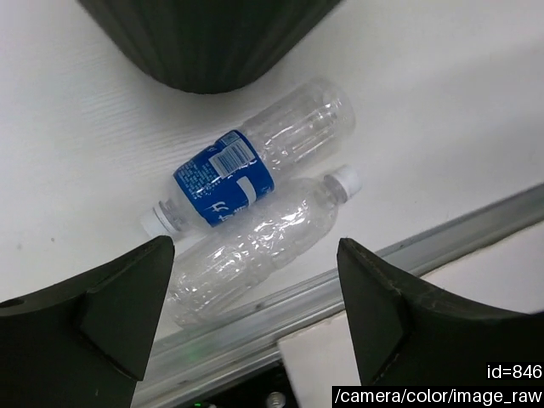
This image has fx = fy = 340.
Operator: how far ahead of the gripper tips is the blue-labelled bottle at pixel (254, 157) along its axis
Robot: In the gripper's forward direction, the gap from the tips to the blue-labelled bottle at pixel (254, 157) measures 12.5 centimeters.
